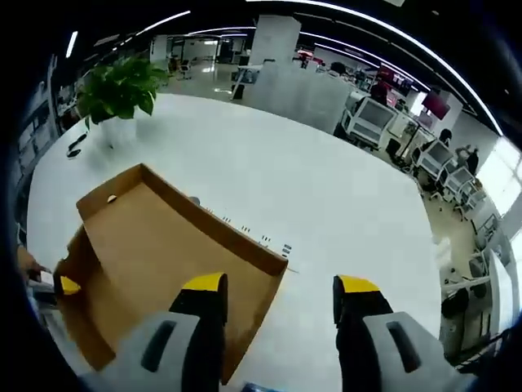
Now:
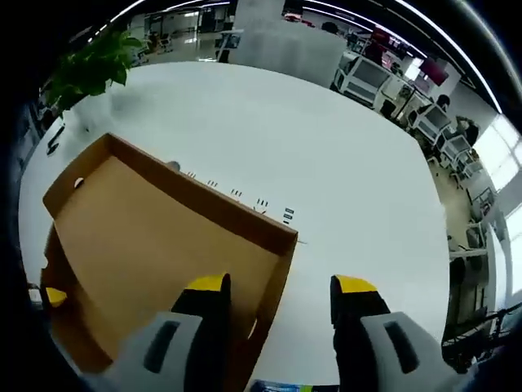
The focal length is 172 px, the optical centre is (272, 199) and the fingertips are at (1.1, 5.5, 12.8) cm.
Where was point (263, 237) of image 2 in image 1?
[261, 261]
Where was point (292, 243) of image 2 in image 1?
[283, 269]
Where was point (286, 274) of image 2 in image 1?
[275, 291]
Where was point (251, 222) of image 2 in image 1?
[252, 249]
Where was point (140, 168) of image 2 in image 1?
[167, 198]
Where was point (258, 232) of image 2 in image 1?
[257, 257]
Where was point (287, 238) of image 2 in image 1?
[279, 265]
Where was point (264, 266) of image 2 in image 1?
[259, 283]
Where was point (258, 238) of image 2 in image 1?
[256, 262]
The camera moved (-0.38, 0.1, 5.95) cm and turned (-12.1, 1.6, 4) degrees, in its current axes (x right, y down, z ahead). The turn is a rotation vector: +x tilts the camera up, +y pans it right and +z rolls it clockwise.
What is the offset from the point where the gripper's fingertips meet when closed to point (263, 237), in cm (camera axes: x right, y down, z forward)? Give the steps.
Same point in image 1: (261, 261)
Lens distortion: too large to triangulate
Depth ≈ 14.8 cm
Right of the camera = (x − centre x) × depth ÷ focal length = (263 − 272) × 14.8 ÷ 172 = -0.8 cm
Down from the camera = (y − centre y) × depth ÷ focal length = (237 − 199) × 14.8 ÷ 172 = 3.3 cm
From the fingertips = (right, down, depth) − fingertips = (-0.8, 3.3, 14.8) − (1.1, 5.5, 12.8) = (-1.9, -2.2, 2.0) cm
Between the fingers? no
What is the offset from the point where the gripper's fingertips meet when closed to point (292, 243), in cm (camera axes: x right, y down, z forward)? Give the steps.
Same point in image 1: (283, 269)
Lens distortion: too large to triangulate
Depth ≈ 14.2 cm
Right of the camera ≈ 1.6 cm
Down from the camera ≈ 3.8 cm
From the fingertips = (right, down, depth) − fingertips = (1.6, 3.8, 14.2) − (1.1, 5.5, 12.8) = (0.5, -1.7, 1.4) cm
Between the fingers? maybe
